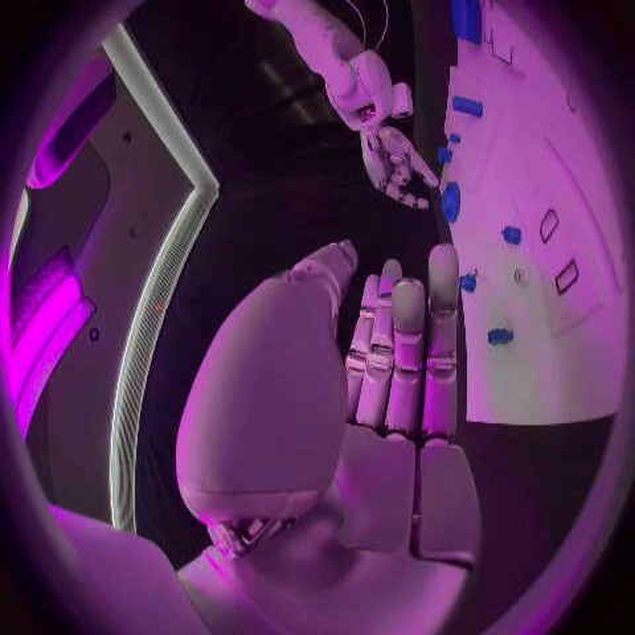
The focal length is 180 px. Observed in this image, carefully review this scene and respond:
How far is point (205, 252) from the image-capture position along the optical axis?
3.822 ft

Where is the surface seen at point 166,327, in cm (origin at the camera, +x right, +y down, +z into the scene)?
(-120.1, 5.8, 109.5)

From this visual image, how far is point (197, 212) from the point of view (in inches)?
45.52

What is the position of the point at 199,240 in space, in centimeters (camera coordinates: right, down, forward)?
(-98.0, -50.8, 121.2)

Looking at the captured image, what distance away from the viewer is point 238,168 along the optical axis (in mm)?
1206

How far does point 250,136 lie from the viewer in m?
1.047

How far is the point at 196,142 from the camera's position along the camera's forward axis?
2.814ft

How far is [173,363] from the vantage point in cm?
102.7

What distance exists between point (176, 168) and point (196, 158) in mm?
182

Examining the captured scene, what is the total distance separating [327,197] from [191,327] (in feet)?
3.752

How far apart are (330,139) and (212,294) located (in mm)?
1213

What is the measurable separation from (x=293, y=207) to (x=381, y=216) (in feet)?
1.827

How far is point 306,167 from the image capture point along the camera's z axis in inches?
44.18

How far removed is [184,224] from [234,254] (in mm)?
544

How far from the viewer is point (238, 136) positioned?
39.96 inches

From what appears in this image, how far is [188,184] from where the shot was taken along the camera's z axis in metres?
1.033

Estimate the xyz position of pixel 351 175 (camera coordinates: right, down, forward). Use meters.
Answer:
(0.204, -0.749, 1.028)

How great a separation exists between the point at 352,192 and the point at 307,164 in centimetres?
41.5
